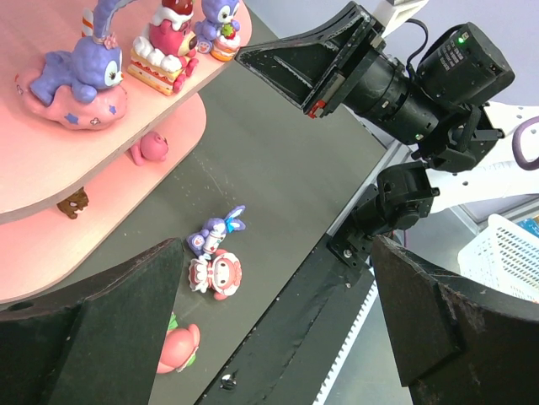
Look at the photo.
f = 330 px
Euclidean distance, fingertips → the purple bunny figurine at (90, 69)? Report lengths in millimeters. 148 millimetres
Can you tell me the distance from the gripper's fingers to the pink figurine at (150, 148)? Report lengths in millimeters. 302 millimetres
Left/right offset of the brown figurine at (76, 202) with respect to the end effector? Report lengths in millimeters. left: 203 millimetres
